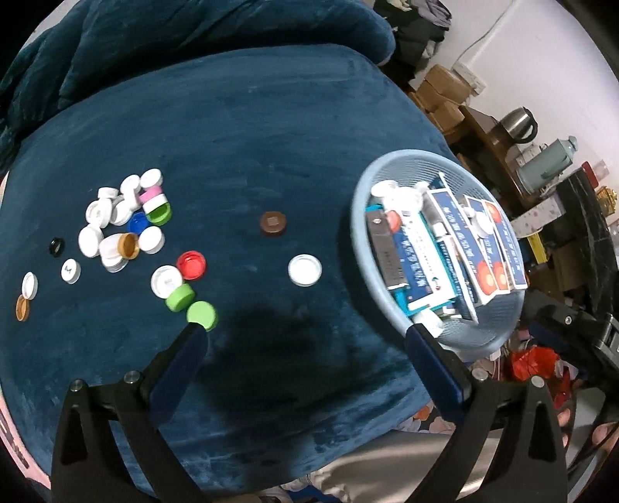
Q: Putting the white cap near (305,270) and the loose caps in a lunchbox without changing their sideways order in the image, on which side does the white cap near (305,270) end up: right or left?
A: right
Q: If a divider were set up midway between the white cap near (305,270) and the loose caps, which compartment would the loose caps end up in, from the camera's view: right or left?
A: left
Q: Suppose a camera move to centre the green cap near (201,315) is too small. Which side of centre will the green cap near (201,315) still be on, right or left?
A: left
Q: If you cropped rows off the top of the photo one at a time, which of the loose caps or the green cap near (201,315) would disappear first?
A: the loose caps
